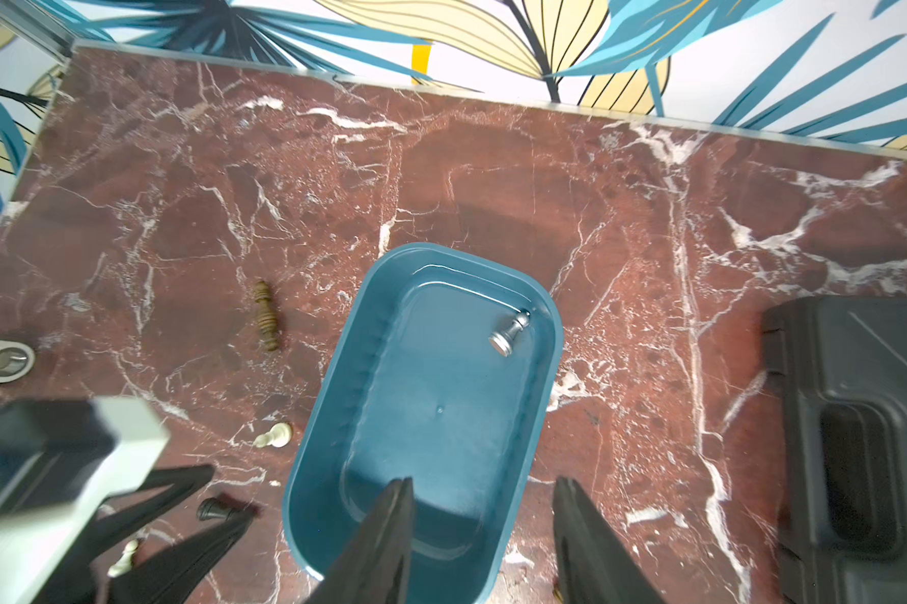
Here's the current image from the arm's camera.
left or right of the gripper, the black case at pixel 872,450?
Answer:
right
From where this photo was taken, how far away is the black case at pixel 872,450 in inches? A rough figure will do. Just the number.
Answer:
9
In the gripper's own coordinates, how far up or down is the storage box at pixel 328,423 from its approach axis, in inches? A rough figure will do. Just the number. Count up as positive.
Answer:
-5
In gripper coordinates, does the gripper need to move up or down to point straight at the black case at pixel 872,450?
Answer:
down
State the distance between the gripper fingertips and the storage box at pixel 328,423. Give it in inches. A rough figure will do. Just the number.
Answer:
9
